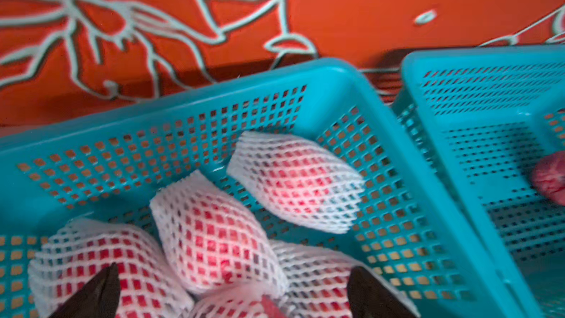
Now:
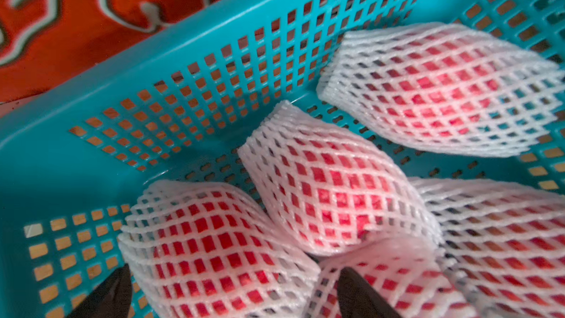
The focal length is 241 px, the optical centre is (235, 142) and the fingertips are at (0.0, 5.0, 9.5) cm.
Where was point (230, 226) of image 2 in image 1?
[127, 258]
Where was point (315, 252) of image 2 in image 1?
[192, 288]
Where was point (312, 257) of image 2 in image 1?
[188, 292]
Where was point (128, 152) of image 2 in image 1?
[61, 190]
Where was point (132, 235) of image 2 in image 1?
[43, 260]
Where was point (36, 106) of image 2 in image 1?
out of view
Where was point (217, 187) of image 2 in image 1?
[128, 228]
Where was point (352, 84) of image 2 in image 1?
[243, 167]
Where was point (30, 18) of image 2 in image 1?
[9, 73]
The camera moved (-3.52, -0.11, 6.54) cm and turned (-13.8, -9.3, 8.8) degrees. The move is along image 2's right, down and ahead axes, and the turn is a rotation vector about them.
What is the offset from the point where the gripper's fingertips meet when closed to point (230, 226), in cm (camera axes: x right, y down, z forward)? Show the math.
Same point in image 1: (127, 258)
Lens distortion: small
Without the rotation = (127, 258) rotated by (13.8, 9.3, -8.8) degrees = (190, 199)
Disparity in x = 190 - 230 = -40 px
Pixels from centre = 190 - 235 = -45 px
Depth = (focal length × move right - pixels from centre × move ahead) / disparity = (241 × (-3.52) - (-45) × 6.54) / (-40) = (-848.32 - (-294.3)) / (-40) = -554.02 / (-40) = 13.9 cm
Right of the camera ≈ -0.3 cm
Down from the camera ≈ 4.5 cm
From the fingertips = (right, down, depth) - fingertips = (-0.3, 4.5, 13.9) - (0.0, 5.0, 9.5) = (-0.3, -0.5, 4.4) cm
Is that point where the fingertips would close? no
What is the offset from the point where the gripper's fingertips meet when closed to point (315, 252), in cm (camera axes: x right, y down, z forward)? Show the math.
Same point in image 1: (192, 288)
Lens distortion: small
Without the rotation = (192, 288) rotated by (13.8, 9.3, -8.8) degrees = (250, 218)
Disparity in x = 250 - 315 = -65 px
Pixels from centre = 250 - 235 = 15 px
Depth = (focal length × move right - pixels from centre × move ahead) / disparity = (241 × (-3.52) - 15 × 6.54) / (-65) = (-848.32 - 98.1) / (-65) = -946.42 / (-65) = 14.6 cm
Right of the camera ≈ 4.9 cm
Down from the camera ≈ 6.3 cm
From the fingertips = (right, down, depth) - fingertips = (4.9, 6.3, 14.6) - (0.0, 5.0, 9.5) = (4.9, 1.3, 5.1) cm
Is that point where the fingertips would close? no
